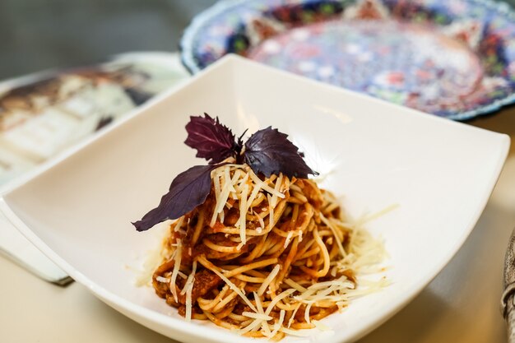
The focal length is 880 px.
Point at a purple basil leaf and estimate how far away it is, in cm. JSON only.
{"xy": [180, 196], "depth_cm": 43.4}
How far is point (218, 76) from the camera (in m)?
0.575
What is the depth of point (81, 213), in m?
0.483
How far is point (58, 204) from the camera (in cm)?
47.8
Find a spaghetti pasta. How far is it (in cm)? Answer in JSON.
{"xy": [263, 256], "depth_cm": 46.0}
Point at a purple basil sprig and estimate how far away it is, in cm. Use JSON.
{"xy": [218, 150], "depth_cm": 46.1}
